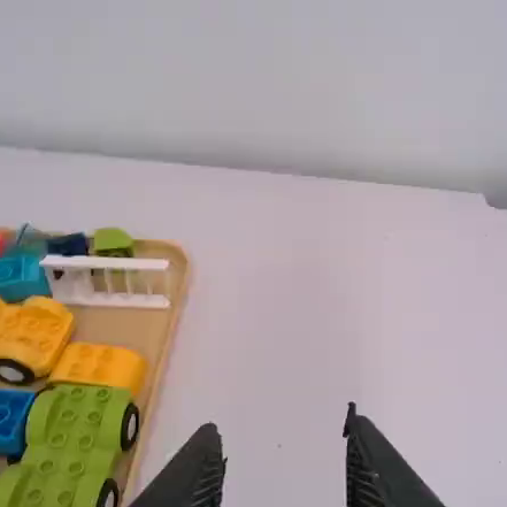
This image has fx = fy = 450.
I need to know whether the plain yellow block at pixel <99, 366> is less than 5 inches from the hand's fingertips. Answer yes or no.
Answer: no
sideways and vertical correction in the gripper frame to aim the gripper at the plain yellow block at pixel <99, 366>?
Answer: left: 5.0 inches and down: 4.5 inches
